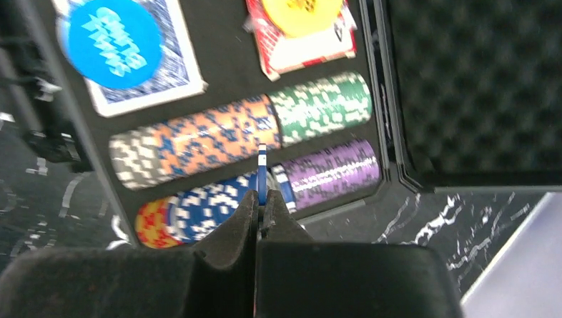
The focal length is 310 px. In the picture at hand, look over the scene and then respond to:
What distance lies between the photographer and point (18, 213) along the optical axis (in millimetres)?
251

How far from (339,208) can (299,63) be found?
0.384ft

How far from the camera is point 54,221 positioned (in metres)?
0.258

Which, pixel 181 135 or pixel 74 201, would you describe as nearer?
pixel 181 135

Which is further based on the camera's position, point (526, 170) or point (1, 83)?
point (526, 170)

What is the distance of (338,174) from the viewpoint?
0.227m

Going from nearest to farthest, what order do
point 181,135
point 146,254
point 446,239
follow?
point 146,254 → point 181,135 → point 446,239

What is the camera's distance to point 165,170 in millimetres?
200

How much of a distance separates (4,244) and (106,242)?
0.077m

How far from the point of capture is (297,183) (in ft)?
0.729

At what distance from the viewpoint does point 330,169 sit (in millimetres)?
226

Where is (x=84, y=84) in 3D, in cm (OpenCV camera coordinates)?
(-12.2, -4.6, 19.1)

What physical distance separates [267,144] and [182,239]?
0.305 ft

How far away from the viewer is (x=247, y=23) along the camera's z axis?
193 millimetres

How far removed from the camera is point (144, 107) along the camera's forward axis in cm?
20.0

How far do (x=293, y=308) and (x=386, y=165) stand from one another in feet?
0.773

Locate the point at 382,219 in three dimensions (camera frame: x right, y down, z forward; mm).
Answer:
(107, 63, 327)

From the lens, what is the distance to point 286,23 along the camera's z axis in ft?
0.605

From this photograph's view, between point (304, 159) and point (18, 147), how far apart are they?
8.74 inches

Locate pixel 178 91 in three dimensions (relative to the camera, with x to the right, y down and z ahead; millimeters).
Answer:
(-66, -43, 198)

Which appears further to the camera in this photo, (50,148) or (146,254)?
(50,148)

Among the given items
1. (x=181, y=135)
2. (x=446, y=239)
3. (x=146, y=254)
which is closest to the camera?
(x=146, y=254)

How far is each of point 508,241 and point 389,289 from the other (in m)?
0.444
